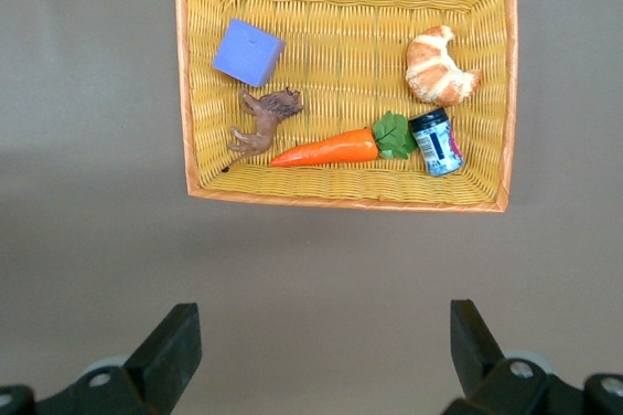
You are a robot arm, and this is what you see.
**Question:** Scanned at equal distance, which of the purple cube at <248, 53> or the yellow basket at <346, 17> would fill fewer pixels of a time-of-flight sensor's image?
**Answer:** the purple cube

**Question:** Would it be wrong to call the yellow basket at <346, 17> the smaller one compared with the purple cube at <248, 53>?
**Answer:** yes

